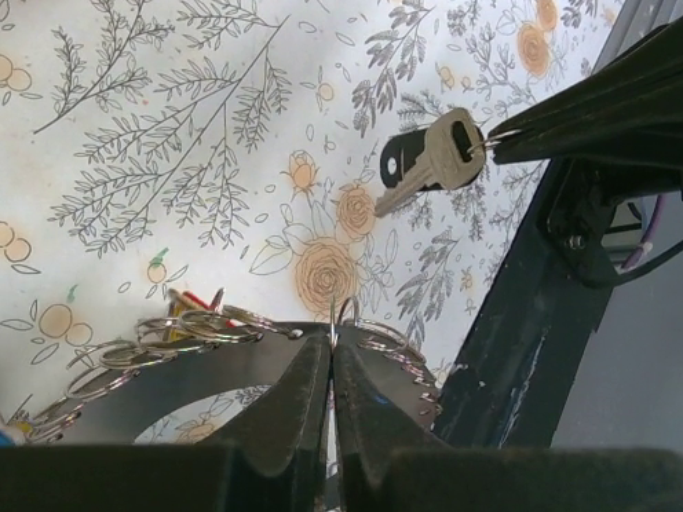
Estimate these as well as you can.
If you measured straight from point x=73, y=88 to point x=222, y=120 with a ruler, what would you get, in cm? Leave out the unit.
6.3
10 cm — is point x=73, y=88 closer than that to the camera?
no
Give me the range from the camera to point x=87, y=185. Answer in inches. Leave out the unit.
8.4
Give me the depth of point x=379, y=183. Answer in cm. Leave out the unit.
30.7
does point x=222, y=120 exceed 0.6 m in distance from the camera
no
